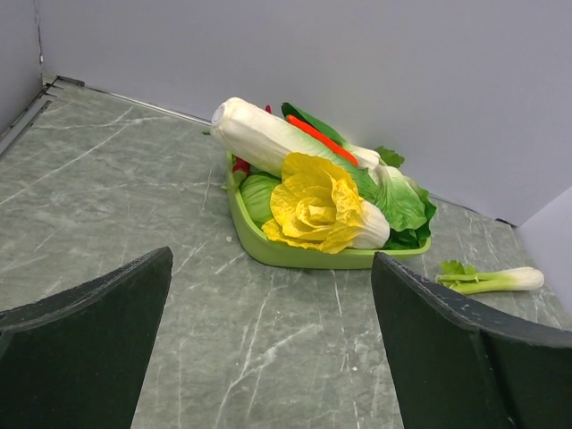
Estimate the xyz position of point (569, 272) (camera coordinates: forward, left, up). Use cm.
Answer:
(82.8, -68.2, -13.2)

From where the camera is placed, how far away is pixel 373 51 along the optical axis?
0.644 m

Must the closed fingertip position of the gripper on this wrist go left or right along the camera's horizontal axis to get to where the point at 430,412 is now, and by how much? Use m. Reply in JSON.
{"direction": "right", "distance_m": 0.043}

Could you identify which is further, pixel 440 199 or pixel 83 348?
pixel 440 199

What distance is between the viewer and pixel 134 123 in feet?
2.075

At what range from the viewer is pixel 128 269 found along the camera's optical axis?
0.116 meters

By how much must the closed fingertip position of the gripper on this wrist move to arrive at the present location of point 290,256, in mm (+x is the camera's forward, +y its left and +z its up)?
(353, -15, -40)

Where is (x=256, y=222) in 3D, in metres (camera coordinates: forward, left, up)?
(0.490, 0.040, -0.007)

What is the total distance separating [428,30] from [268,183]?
1.372 feet

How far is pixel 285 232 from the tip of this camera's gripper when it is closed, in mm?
305

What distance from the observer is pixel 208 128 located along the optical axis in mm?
712

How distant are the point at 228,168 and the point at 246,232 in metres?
0.105

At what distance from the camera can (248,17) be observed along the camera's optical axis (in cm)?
59.6

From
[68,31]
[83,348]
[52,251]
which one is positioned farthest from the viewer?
[68,31]

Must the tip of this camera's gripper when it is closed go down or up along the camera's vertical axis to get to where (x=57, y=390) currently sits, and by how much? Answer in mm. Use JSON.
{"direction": "down", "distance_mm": 21}

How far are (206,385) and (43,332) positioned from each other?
35.8cm

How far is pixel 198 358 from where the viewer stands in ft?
1.321

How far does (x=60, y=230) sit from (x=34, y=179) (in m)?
0.096

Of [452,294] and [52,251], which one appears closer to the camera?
[452,294]

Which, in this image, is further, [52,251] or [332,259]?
[332,259]

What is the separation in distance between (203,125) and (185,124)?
0.038 m

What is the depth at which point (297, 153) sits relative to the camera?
0.454 meters

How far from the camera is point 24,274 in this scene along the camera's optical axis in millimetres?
389

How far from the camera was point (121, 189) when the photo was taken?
1.713 feet

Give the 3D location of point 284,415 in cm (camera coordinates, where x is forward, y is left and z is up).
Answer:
(39.8, 0.0, -22.7)

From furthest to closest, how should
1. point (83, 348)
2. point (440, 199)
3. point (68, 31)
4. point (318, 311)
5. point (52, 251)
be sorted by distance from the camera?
1. point (440, 199)
2. point (68, 31)
3. point (318, 311)
4. point (52, 251)
5. point (83, 348)

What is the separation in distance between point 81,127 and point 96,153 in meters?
0.067
